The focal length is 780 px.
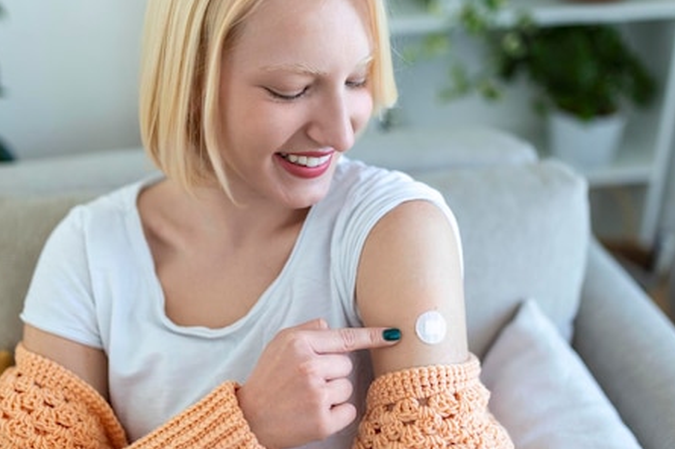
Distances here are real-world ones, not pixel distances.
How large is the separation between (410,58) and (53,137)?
0.93 meters

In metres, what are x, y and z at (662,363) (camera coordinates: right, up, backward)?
(0.49, -0.21, -1.20)

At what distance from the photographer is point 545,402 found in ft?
3.73

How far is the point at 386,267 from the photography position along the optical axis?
91 centimetres

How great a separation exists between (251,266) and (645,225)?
1561 millimetres

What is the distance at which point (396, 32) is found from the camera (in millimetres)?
1864

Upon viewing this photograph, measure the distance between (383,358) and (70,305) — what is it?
1.34 feet

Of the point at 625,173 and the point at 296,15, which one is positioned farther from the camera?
the point at 625,173

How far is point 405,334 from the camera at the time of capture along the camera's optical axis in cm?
87

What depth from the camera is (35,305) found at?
1.00 meters

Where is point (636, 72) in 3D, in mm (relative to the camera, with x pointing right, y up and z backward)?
(779, 398, -2053)

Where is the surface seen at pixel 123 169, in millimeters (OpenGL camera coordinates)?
(-405, 105, -1473)

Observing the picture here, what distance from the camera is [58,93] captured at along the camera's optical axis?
6.38 feet

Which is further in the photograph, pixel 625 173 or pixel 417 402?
pixel 625 173

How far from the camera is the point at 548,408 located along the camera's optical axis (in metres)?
1.13

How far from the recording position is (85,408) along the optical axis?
973 mm

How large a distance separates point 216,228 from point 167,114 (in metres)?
0.18

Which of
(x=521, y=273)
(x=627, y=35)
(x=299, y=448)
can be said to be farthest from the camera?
(x=627, y=35)

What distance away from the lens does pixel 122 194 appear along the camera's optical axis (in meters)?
1.08

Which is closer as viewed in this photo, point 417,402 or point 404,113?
point 417,402

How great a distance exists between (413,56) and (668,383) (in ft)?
3.49

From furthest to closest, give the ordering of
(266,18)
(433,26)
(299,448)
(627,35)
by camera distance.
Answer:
1. (627,35)
2. (433,26)
3. (299,448)
4. (266,18)

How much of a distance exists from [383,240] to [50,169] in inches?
32.8
